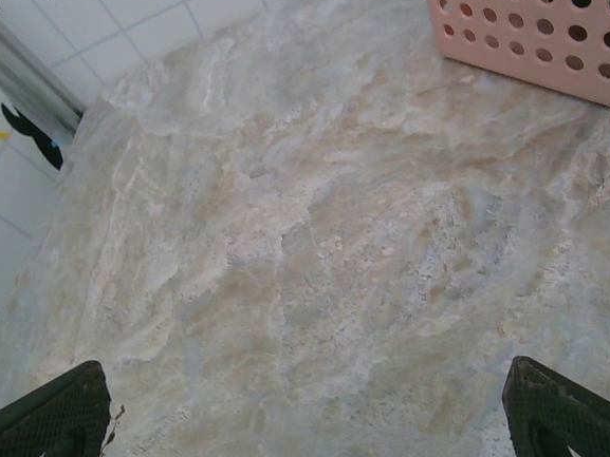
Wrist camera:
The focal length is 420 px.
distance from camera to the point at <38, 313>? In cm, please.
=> about 28.0 centimetres
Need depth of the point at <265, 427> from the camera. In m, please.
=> about 0.175 metres
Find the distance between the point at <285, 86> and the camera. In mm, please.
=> about 317 millimetres
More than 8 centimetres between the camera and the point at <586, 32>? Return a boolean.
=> true
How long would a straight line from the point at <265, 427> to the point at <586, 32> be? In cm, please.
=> about 22.5 centimetres
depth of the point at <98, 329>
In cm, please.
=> about 24.8 centimetres
